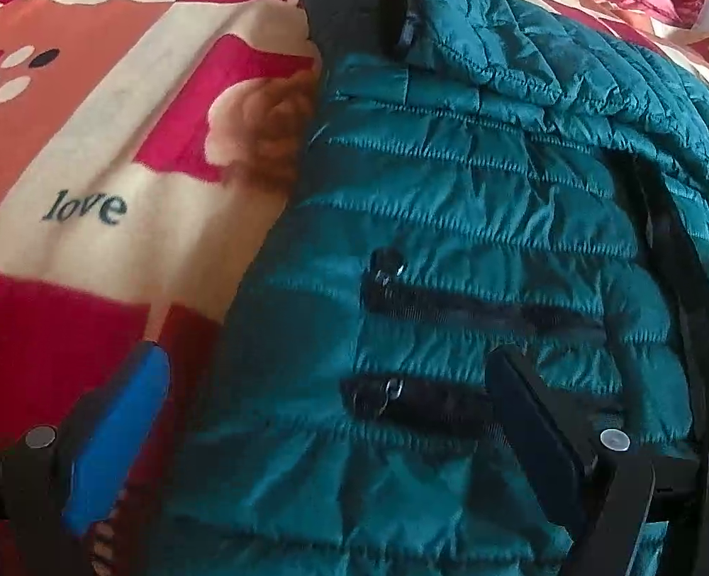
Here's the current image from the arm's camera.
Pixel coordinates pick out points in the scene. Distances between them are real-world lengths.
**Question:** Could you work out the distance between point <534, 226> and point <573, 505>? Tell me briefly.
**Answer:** My estimate is 163 mm.

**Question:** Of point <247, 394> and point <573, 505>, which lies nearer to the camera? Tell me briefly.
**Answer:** The closer one is point <573, 505>.

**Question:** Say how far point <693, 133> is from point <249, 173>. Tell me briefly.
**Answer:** The distance is about 322 mm.

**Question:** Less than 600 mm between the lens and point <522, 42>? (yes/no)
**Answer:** Yes.

